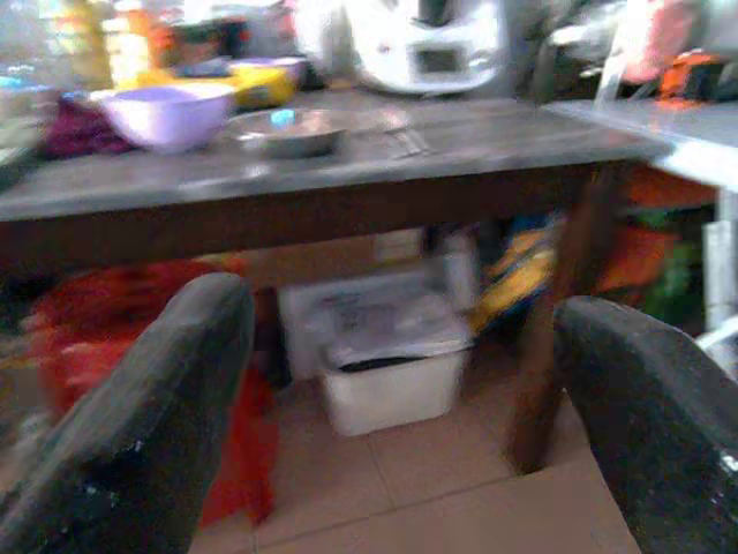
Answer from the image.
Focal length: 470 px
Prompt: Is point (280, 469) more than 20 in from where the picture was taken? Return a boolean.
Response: true

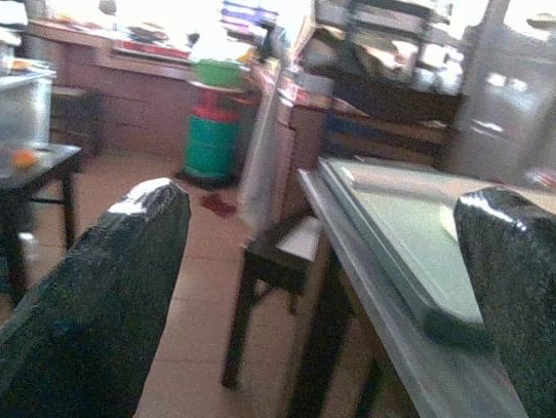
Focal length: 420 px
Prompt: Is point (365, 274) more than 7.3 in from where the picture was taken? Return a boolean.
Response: true

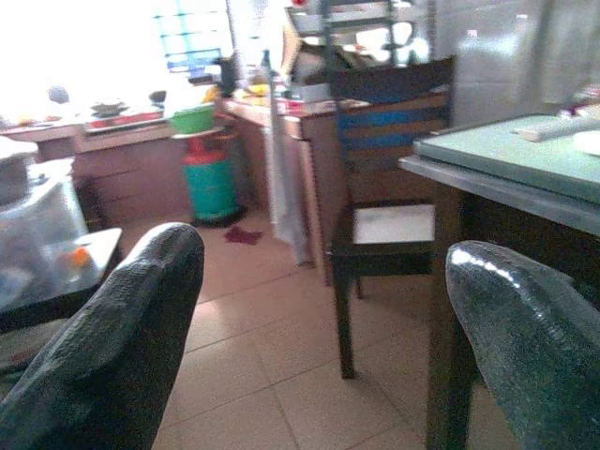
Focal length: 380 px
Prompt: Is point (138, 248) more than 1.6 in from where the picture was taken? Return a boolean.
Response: true

